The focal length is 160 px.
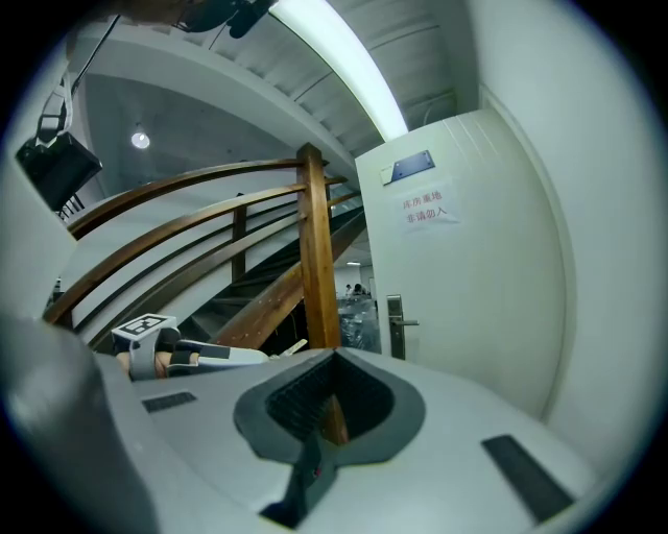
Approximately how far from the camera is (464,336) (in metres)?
0.518

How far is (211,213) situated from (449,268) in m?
0.992

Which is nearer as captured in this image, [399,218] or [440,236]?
[440,236]

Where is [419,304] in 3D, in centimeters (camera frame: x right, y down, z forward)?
(37.2, 15.8, 65.0)

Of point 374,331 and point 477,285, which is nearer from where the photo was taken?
point 477,285

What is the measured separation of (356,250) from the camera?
12.876ft

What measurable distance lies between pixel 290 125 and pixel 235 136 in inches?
31.77

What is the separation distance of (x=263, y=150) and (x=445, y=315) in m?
2.154

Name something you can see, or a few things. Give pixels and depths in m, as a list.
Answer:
- wooden post (318, 249): 0.924 m

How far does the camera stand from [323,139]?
1.025m

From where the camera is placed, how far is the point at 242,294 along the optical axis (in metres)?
1.298

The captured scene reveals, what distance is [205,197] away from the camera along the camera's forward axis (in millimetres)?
1503

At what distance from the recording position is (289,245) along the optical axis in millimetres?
2072

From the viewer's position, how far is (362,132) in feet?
3.801

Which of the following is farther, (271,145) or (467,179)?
(271,145)

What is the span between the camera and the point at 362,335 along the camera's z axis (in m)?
1.386

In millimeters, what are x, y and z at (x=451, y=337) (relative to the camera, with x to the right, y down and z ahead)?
(491, 292, 553)

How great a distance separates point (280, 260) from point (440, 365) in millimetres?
1497
